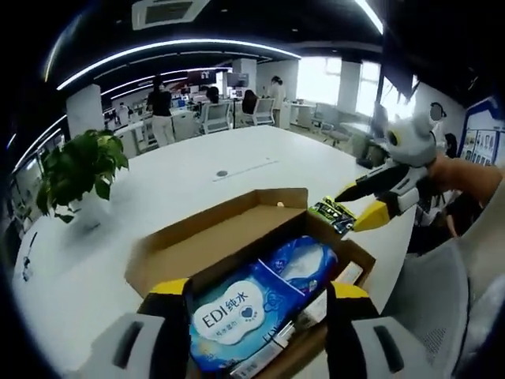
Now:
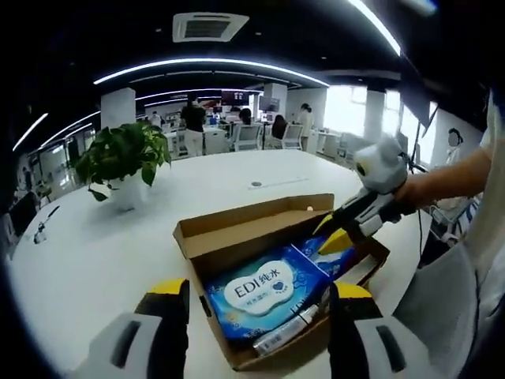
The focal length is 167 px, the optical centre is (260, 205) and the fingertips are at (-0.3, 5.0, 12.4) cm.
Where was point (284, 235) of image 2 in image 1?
[250, 250]
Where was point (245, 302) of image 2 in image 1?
[214, 332]
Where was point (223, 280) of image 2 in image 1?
[190, 307]
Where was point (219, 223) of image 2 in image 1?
[181, 235]
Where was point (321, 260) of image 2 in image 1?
[295, 275]
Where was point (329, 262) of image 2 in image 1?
[305, 277]
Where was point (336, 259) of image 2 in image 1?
[313, 272]
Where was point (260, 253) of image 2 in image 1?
[225, 273]
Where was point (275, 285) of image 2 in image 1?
[243, 311]
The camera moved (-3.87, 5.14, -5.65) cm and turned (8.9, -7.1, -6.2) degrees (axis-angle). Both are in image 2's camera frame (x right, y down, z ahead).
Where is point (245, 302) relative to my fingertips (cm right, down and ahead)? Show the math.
In image 1: (214, 332)
Lens distortion: too large to triangulate
Estimated depth ≈ 20.4 cm
Right of the camera ≈ -2.1 cm
Down from the camera ≈ 13.4 cm
Offset = (right, down, depth) - fingertips = (-2.1, 13.4, 20.4) - (-0.3, 5.0, 12.4) = (-1.8, 8.4, 8.0) cm
Between the fingers? no
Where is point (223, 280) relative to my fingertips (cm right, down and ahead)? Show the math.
In image 1: (190, 307)
Lens distortion: too large to triangulate
Estimated depth ≈ 23.7 cm
Right of the camera ≈ -5.7 cm
Down from the camera ≈ 11.6 cm
Offset = (right, down, depth) - fingertips = (-5.7, 11.6, 23.7) - (-0.3, 5.0, 12.4) = (-5.4, 6.6, 11.3) cm
Between the fingers? no
